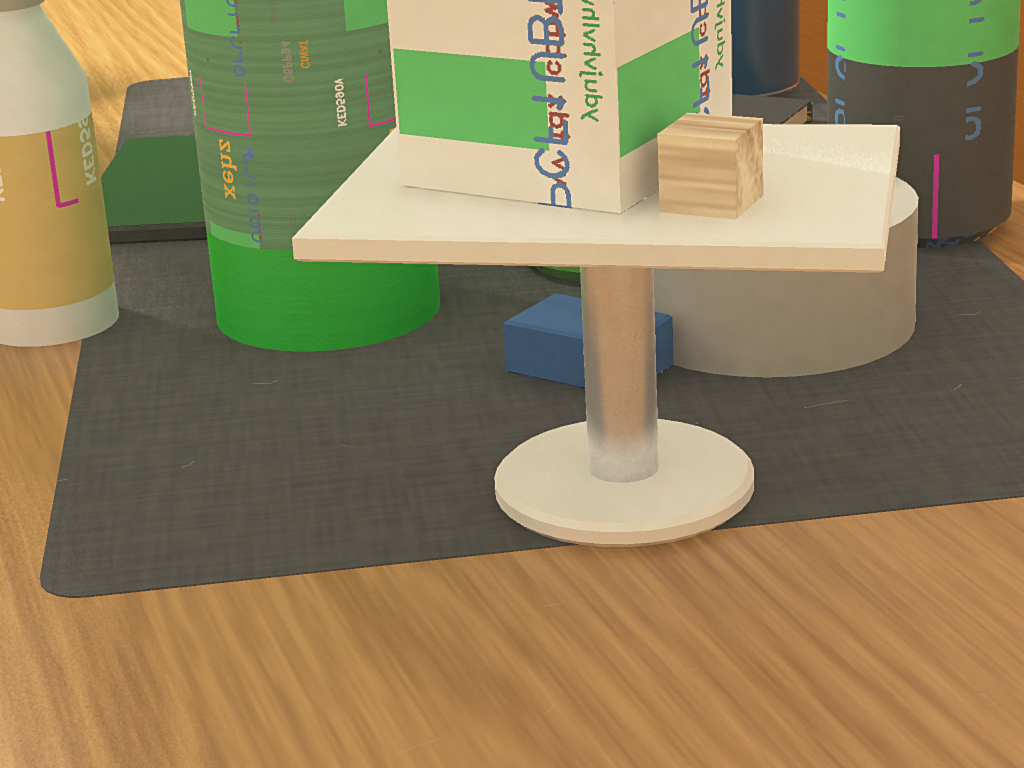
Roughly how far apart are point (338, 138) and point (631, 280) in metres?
0.17

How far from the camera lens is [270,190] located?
2.437ft

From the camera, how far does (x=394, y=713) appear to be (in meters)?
0.53

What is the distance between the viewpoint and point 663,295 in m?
0.73

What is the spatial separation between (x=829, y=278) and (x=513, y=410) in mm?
118

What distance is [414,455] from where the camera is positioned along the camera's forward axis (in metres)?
0.67

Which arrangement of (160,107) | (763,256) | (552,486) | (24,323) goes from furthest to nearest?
1. (160,107)
2. (24,323)
3. (552,486)
4. (763,256)

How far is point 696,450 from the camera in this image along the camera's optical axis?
647 mm

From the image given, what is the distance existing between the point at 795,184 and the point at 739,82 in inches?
18.66

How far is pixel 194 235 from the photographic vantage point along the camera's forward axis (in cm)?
89.3

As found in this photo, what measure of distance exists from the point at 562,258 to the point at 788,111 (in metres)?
0.47

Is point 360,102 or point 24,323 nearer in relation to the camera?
point 360,102

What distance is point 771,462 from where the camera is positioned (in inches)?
25.76

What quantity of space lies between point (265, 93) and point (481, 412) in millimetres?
139

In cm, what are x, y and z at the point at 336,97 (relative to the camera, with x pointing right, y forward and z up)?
(-6.3, 73.0, 10.2)

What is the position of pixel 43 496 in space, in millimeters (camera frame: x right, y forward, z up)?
(-151, 661, -36)

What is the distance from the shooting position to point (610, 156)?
56.1cm

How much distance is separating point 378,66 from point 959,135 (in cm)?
23.9

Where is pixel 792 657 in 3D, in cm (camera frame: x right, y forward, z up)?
(7.4, 54.3, -7.3)

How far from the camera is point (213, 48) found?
2.400ft

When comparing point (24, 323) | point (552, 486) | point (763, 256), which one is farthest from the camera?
point (24, 323)

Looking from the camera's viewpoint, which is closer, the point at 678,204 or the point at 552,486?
the point at 678,204
